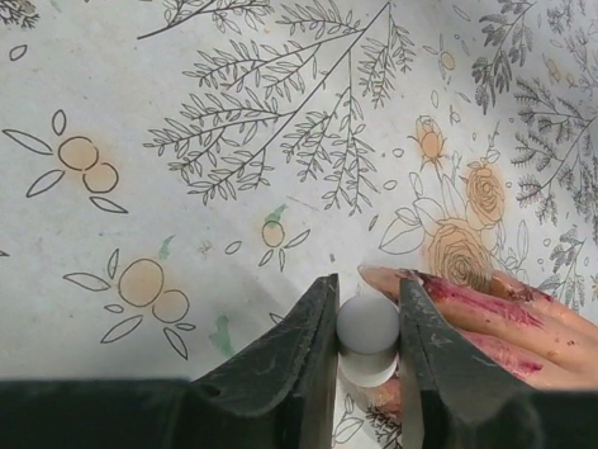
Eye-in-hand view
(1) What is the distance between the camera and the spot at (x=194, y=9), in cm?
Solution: approximately 17.8cm
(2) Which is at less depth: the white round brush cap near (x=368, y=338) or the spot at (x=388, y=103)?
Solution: the white round brush cap near (x=368, y=338)
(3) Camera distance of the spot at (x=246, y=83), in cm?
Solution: approximately 18.2cm
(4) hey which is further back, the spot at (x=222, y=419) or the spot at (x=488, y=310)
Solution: the spot at (x=488, y=310)
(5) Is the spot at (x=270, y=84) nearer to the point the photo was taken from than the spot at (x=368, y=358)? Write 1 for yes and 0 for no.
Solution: 0
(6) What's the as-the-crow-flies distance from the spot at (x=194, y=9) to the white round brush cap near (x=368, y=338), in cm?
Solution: approximately 11.9cm
